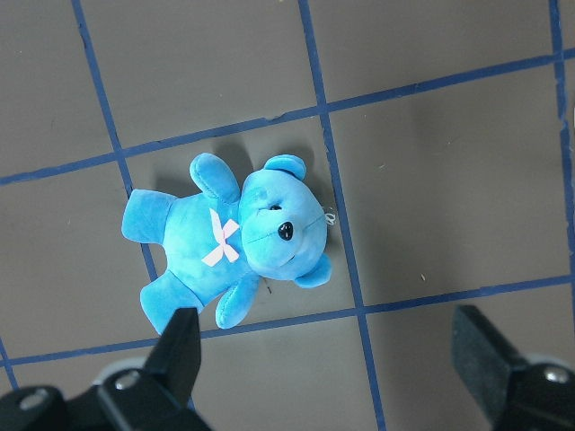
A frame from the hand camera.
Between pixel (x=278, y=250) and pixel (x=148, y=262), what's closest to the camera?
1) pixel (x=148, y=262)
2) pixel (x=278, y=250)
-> 2
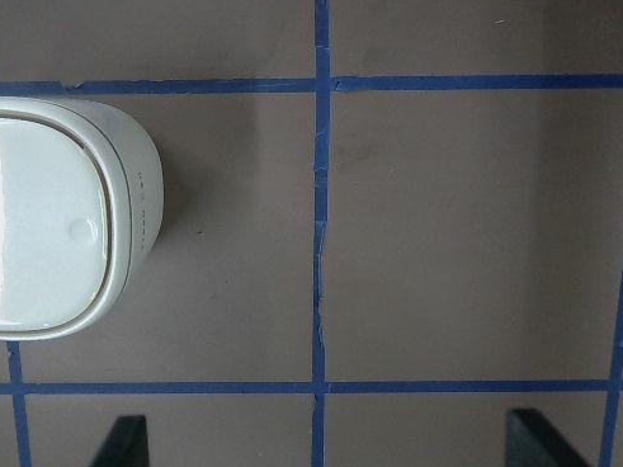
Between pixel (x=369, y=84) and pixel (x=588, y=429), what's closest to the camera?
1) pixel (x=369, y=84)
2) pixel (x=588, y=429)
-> 1
